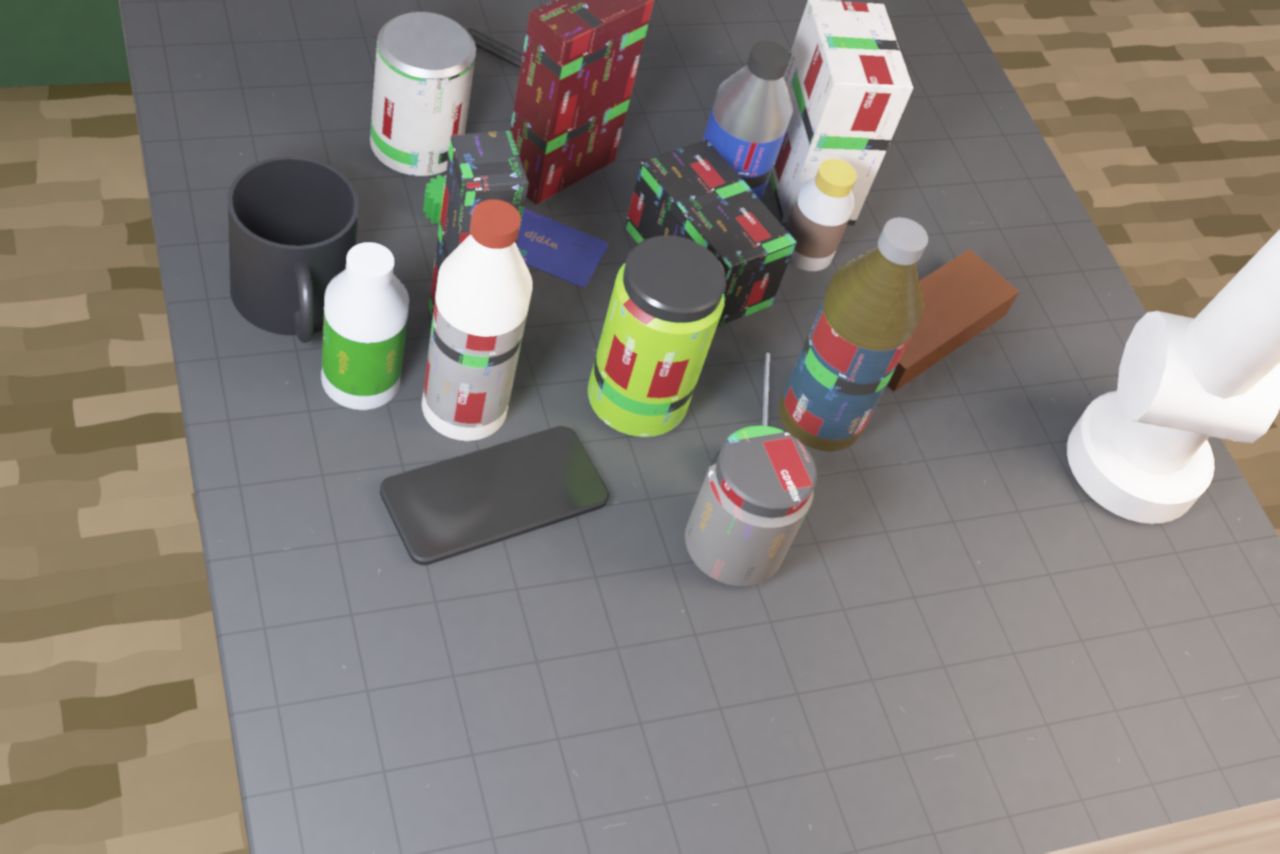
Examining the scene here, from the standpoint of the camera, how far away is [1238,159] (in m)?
2.588

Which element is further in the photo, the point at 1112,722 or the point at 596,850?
the point at 1112,722

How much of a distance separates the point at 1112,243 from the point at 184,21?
1557mm

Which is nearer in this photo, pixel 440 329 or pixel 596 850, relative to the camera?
pixel 596 850

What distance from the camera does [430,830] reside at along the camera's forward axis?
3.068ft

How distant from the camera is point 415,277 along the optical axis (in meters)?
1.189

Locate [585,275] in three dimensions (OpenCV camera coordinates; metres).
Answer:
(-0.042, -0.118, 1.222)

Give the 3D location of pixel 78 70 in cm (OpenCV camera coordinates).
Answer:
(-77.5, -49.2, 216.9)

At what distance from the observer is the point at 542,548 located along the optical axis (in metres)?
1.067

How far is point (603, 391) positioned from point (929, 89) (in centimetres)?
52.1

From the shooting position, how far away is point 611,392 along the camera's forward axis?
43.62 inches

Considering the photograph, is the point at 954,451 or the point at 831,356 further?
the point at 954,451

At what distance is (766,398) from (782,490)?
18.1cm

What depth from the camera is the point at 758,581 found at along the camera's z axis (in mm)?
1073

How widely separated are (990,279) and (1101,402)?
13.9cm

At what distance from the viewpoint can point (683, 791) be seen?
981 millimetres

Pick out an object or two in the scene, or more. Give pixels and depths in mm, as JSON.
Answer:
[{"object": "box", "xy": [840, 97], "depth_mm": 1192}]

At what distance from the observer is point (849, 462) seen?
116.2 cm
